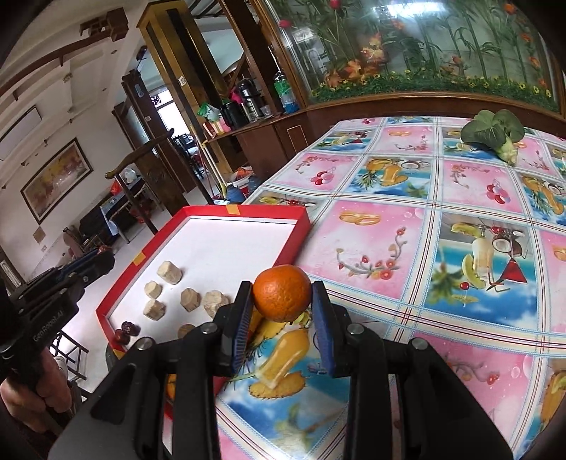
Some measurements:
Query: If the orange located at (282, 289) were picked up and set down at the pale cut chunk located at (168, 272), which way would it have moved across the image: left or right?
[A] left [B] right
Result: [A] left
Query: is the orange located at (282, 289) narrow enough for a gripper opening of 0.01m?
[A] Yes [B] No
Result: [B] No
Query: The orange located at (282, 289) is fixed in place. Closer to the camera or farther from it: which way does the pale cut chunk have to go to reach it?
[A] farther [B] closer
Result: [B] closer
